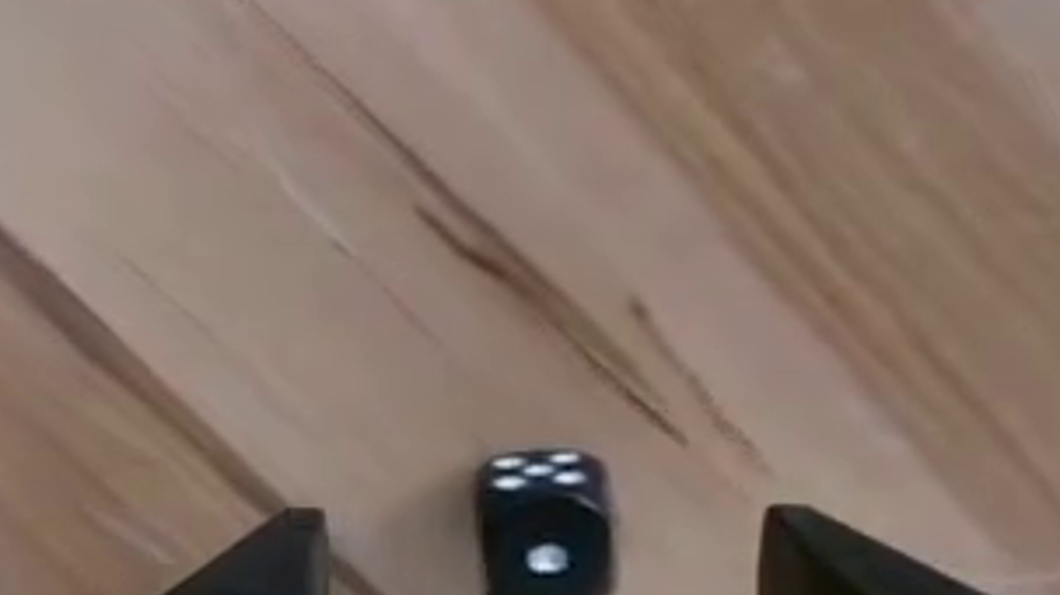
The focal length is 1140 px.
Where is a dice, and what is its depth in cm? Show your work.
Pixel: (543, 488)
Edge pixels: (481, 532), (613, 532)
Apparent size = 613 - 481 = 132 px
Real size: about 1.4 cm
Distance from the camera = focal length * real size / apparent size = 1140 * 1.4 / 132 = 12.1 cm
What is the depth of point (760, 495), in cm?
12.4
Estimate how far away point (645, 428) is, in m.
0.123
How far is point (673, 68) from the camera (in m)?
0.113
